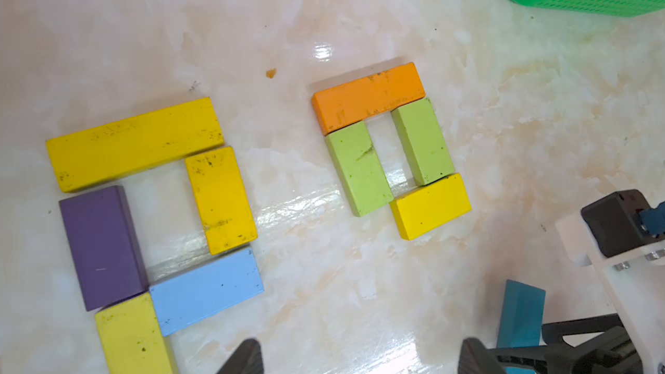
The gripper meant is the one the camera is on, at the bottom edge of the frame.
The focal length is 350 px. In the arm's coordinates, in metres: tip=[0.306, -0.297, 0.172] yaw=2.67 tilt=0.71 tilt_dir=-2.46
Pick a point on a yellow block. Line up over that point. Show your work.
Yellow block: pixel (97, 155)
Where the gripper would land: (291, 274)
Gap right in the picture ~ -0.115 m
Gap up in the picture ~ 0.070 m
Picture right, in the arm's axes = (cos(yaw), sin(yaw)) = (cos(2.67), sin(2.67)) = (-0.891, 0.454)
Picture up, in the arm's axes = (-sin(yaw), cos(yaw)) = (-0.454, -0.891)
Move = gap right * picture right + gap up * picture up = -0.115 * (-0.891, 0.454) + 0.070 * (-0.454, -0.891) = (0.071, -0.115) m
Target = tip + move = (0.306, -0.297) + (0.071, -0.115) = (0.377, -0.412) m
Distance to move = sqrt(0.071**2 + (-0.115)**2) = 0.135 m
Lined up before moving (within 0.02 m)? 0.135 >= 0.02, so no
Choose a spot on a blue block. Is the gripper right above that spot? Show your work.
Blue block: pixel (222, 283)
Where the gripper would land: (291, 274)
Gap right in the picture ~ -0.043 m
Gap up in the picture ~ -0.001 m
Picture right, in the arm's axes = (cos(yaw), sin(yaw)) = (cos(2.67), sin(2.67)) = (-0.891, 0.454)
Picture up, in the arm's axes = (-sin(yaw), cos(yaw)) = (-0.454, -0.891)
Move = gap right * picture right + gap up * picture up = -0.043 * (-0.891, 0.454) + (-0.001) * (-0.454, -0.891) = (0.039, -0.019) m
Target = tip + move = (0.306, -0.297) + (0.039, -0.019) = (0.345, -0.316) m
Distance to move = sqrt(0.039**2 + (-0.019)**2) = 0.043 m
Lined up (within 0.02 m)? 0.043 >= 0.02, so no
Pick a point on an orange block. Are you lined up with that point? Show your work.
Orange block: pixel (375, 94)
Where the gripper would land: (291, 274)
Gap right in the picture ~ 0.057 m
Gap up in the picture ~ 0.122 m
Picture right, in the arm's axes = (cos(yaw), sin(yaw)) = (cos(2.67), sin(2.67)) = (-0.891, 0.454)
Picture up, in the arm's axes = (-sin(yaw), cos(yaw)) = (-0.454, -0.891)
Move = gap right * picture right + gap up * picture up = 0.057 * (-0.891, 0.454) + 0.122 * (-0.454, -0.891) = (-0.106, -0.083) m
Target = tip + move = (0.306, -0.297) + (-0.106, -0.083) = (0.200, -0.380) m
Distance to move = sqrt((-0.106)**2 + (-0.083)**2) = 0.135 m
Lined up (within 0.02 m)? 0.135 >= 0.02, so no
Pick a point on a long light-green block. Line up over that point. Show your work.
Long light-green block: pixel (351, 146)
Where the gripper would land: (291, 274)
Gap right in the picture ~ 0.038 m
Gap up in the picture ~ 0.084 m
Picture right, in the arm's axes = (cos(yaw), sin(yaw)) = (cos(2.67), sin(2.67)) = (-0.891, 0.454)
Picture up, in the arm's axes = (-sin(yaw), cos(yaw)) = (-0.454, -0.891)
Move = gap right * picture right + gap up * picture up = 0.038 * (-0.891, 0.454) + 0.084 * (-0.454, -0.891) = (-0.072, -0.058) m
Target = tip + move = (0.306, -0.297) + (-0.072, -0.058) = (0.234, -0.355) m
Distance to move = sqrt((-0.072)**2 + (-0.058)**2) = 0.092 m
Lined up before moving (within 0.02 m)? 0.092 >= 0.02, so no
